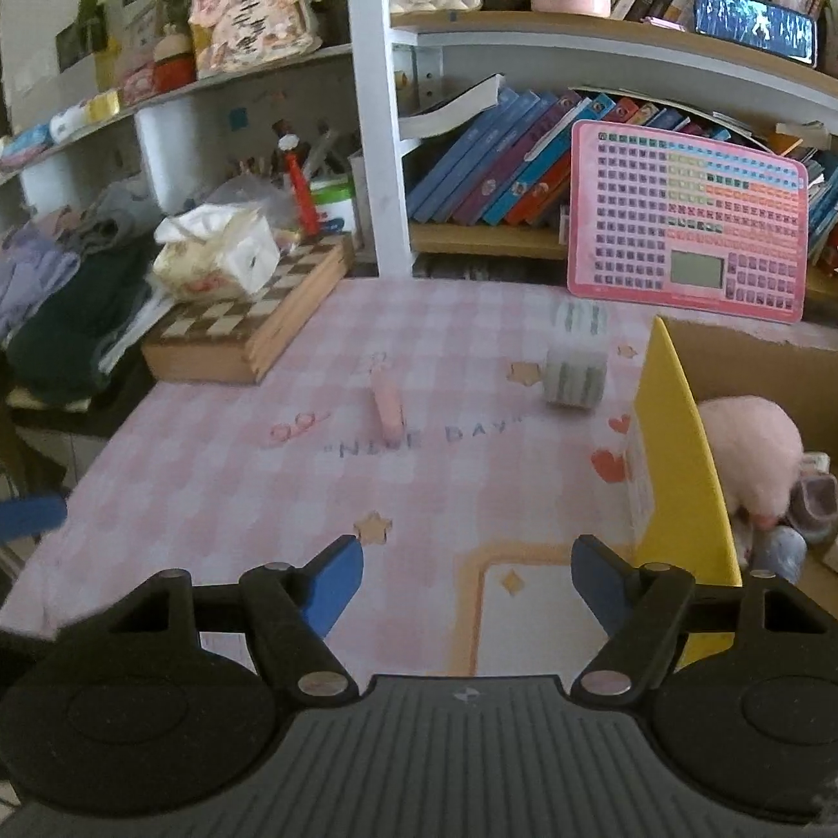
If the gripper drifted off the tape roll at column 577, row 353 and ended up over the pink plush toy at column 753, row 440, which way did it drift, left or right?
right

Suppose this picture is shown in a mirrored, selfie-style preview. Does the pink plush toy appear on the right or left side of the tape roll?
left

